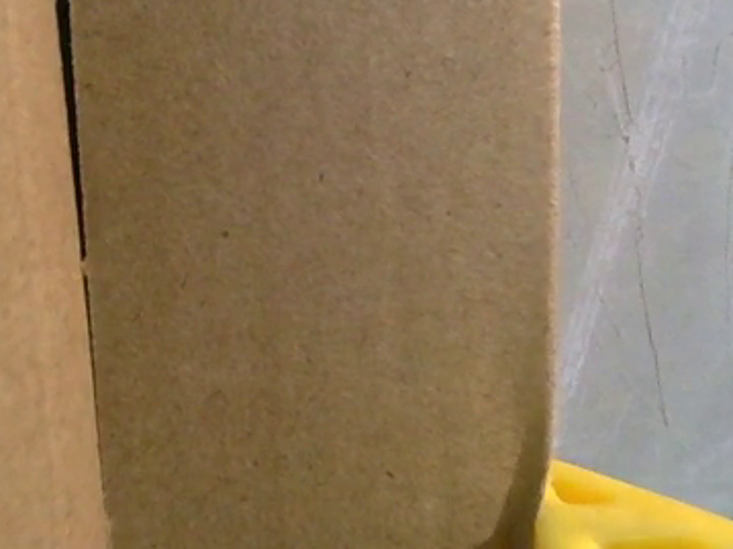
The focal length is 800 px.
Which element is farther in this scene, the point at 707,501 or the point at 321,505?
the point at 707,501

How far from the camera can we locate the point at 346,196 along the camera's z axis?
6.2 centimetres

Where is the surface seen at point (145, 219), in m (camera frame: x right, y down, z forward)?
(-0.017, -0.004, 0.060)

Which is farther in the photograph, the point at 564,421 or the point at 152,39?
the point at 564,421

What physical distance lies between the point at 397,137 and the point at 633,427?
0.637 feet

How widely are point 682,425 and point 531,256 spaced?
0.190 meters

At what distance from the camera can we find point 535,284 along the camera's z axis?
66mm

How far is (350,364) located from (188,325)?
1.3 centimetres

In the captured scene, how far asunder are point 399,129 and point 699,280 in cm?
18.5

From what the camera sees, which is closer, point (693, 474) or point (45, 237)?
point (45, 237)

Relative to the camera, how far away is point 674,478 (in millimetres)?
238

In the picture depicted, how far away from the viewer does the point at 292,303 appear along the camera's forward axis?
63 mm

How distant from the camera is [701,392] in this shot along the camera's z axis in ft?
0.761

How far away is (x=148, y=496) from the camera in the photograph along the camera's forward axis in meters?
0.066

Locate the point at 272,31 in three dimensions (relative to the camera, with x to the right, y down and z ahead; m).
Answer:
(-0.007, -0.018, 0.058)

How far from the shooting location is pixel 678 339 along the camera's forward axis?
22.7cm

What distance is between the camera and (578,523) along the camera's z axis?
7.4cm

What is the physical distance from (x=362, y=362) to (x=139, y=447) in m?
0.019

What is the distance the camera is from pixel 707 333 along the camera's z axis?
8.96 inches

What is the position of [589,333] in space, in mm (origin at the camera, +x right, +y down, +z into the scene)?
(61, 16, 226)
